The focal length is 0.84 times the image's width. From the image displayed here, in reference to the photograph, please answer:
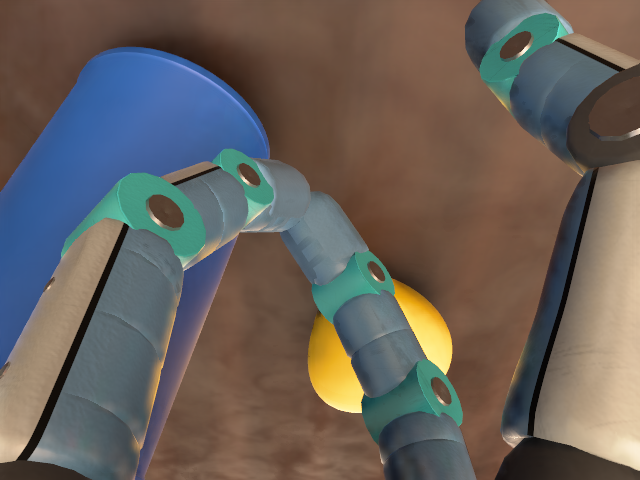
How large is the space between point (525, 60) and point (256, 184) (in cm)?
5.0

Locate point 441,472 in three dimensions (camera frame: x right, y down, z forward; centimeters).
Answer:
(2.1, 4.0, 9.3)

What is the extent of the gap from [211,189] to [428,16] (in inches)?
4.62

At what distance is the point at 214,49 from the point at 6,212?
86 millimetres

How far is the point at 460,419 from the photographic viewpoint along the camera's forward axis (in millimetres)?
107

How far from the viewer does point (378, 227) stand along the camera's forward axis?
230 millimetres

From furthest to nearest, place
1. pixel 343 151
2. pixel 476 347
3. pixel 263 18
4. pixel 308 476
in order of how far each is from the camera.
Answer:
pixel 308 476 → pixel 476 347 → pixel 343 151 → pixel 263 18

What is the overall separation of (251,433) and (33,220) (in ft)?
0.828

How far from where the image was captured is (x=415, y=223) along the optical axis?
0.229 metres

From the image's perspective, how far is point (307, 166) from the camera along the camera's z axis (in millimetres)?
211

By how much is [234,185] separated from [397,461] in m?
0.057

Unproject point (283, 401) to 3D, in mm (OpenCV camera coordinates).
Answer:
(-22, 96, 319)

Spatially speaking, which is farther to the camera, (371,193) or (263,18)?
(371,193)

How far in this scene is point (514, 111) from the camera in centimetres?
8.2

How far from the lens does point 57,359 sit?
0.052m

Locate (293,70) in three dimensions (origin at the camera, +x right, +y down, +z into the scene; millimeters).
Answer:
(-9, -58, 185)

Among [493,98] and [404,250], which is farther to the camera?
[404,250]

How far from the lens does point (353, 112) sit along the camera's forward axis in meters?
0.195

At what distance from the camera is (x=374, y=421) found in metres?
0.107

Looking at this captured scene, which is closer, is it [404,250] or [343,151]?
[343,151]

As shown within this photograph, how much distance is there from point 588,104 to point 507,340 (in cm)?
23.4

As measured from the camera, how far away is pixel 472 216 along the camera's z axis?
0.741 feet

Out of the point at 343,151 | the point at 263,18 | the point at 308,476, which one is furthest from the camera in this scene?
the point at 308,476
